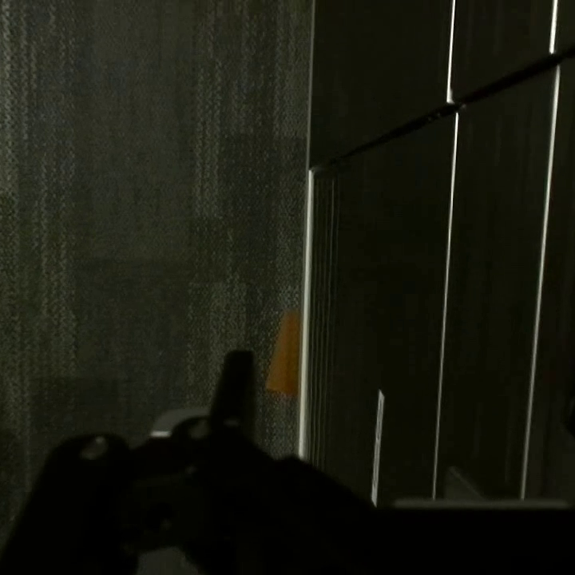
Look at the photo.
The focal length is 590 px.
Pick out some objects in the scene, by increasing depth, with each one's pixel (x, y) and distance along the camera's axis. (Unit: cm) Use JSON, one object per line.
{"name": "dark glossy cabinet", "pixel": [502, 154], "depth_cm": 27.1}
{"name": "dark glossy cabinet", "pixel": [493, 40], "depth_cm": 27.6}
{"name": "dark glossy cabinet", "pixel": [382, 212], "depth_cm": 46.4}
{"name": "dark glossy cabinet", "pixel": [379, 66], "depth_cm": 46.4}
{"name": "orange object", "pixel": [283, 370], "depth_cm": 95.0}

